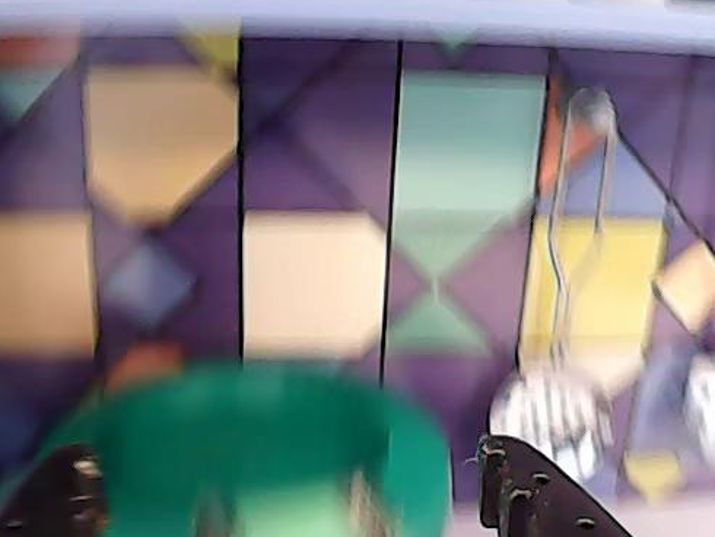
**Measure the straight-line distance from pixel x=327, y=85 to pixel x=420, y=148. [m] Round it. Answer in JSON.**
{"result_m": 0.04}

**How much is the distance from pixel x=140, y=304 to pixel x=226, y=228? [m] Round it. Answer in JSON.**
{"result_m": 0.05}

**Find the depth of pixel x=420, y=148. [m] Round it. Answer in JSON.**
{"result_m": 0.36}

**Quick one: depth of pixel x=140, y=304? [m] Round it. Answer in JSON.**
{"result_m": 0.37}

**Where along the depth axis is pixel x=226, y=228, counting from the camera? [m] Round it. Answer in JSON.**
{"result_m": 0.36}

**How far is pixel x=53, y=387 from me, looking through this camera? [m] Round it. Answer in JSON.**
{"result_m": 0.38}

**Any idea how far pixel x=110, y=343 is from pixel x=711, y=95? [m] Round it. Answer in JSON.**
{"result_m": 0.26}

